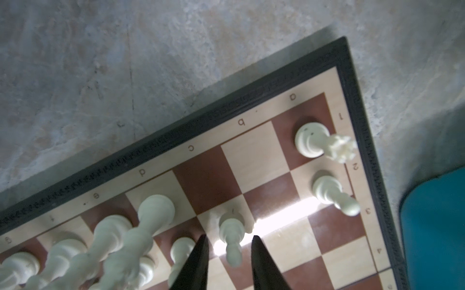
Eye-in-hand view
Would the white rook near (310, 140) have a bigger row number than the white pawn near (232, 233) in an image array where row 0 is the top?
no
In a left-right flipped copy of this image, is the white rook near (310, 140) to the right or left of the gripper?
left
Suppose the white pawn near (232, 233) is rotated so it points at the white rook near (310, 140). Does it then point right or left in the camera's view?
right
